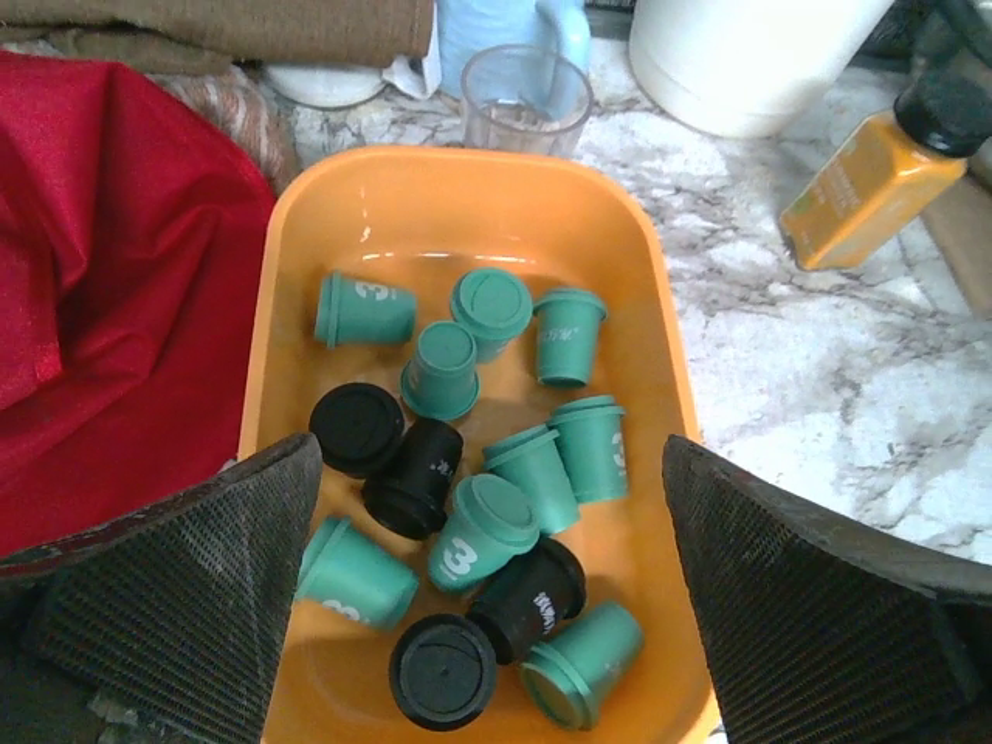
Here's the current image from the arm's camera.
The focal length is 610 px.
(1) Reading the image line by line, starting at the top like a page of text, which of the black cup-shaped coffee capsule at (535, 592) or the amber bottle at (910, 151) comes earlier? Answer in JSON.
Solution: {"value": "the amber bottle"}
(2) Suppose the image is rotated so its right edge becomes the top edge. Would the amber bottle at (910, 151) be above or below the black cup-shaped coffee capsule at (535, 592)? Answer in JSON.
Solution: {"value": "above"}
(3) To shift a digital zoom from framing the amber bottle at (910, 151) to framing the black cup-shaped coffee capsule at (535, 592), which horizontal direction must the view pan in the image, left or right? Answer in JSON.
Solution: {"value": "left"}
